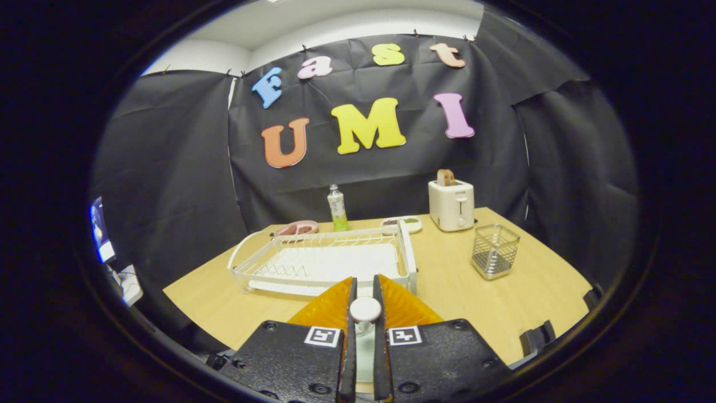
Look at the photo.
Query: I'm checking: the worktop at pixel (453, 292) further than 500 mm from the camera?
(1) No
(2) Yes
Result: (1) No
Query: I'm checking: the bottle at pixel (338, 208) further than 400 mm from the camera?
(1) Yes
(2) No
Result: (1) Yes
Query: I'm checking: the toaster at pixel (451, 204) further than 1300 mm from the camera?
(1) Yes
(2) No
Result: (2) No
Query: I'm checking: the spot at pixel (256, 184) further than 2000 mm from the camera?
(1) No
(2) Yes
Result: (1) No
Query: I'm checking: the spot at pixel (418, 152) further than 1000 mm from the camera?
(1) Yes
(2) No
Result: (2) No
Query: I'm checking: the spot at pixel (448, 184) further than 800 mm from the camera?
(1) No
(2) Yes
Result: (1) No
